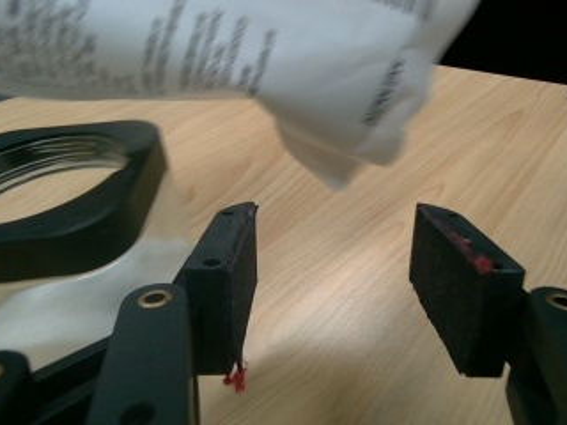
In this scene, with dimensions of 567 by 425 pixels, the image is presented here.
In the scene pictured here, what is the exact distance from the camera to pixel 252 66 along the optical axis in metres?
0.094

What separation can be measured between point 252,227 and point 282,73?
39 mm

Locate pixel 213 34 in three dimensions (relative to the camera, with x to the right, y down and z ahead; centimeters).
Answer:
(-1.7, -4.3, 9.3)

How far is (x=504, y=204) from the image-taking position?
22.3cm

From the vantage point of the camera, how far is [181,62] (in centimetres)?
9.5

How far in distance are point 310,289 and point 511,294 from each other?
11.9 cm

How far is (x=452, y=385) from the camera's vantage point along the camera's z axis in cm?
13.9

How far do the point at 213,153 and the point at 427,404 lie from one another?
8.98 inches

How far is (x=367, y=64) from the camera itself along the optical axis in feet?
0.307

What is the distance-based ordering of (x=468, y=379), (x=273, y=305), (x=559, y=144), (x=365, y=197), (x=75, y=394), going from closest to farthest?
(x=75, y=394) < (x=468, y=379) < (x=273, y=305) < (x=365, y=197) < (x=559, y=144)

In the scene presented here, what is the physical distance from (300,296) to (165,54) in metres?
0.121

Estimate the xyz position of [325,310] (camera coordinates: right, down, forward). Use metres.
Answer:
(0.019, 0.044, 0.172)

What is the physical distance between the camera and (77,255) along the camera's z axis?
102mm

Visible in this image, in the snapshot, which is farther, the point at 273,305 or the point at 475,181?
the point at 475,181

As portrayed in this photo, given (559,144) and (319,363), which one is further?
(559,144)

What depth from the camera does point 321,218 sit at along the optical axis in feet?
0.739

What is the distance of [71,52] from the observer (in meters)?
0.096

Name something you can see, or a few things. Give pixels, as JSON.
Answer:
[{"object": "collar", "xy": [36, 213]}]
